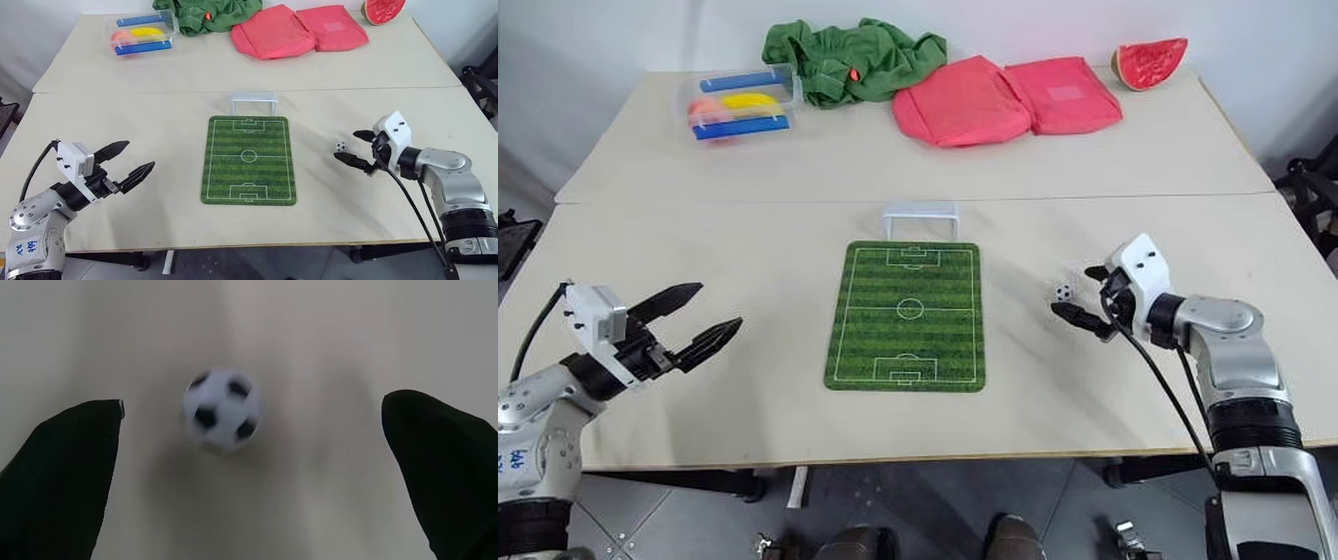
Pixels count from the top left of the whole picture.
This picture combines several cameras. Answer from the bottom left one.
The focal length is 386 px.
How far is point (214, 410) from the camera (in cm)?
11.6
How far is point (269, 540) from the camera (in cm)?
10.7
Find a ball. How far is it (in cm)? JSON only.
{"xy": [221, 409], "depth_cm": 11.7}
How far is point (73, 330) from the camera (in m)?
0.129
